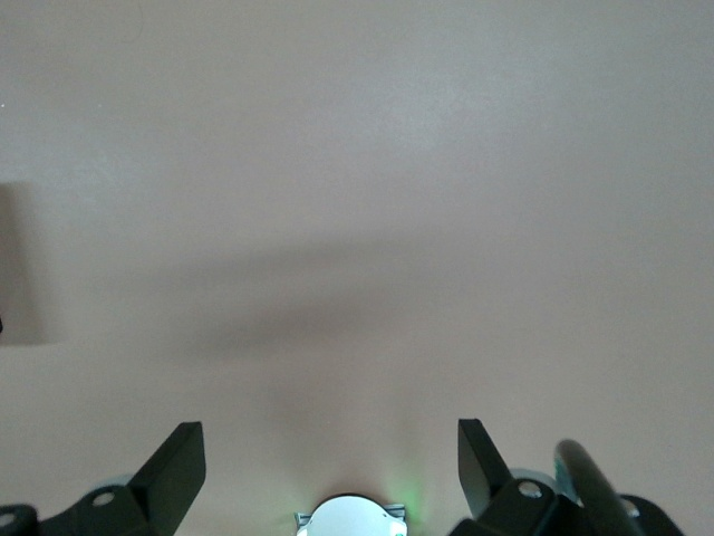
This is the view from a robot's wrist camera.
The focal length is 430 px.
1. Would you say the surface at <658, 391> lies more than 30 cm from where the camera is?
Yes
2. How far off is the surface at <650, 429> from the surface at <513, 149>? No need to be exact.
49 cm
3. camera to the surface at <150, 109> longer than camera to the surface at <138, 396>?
No
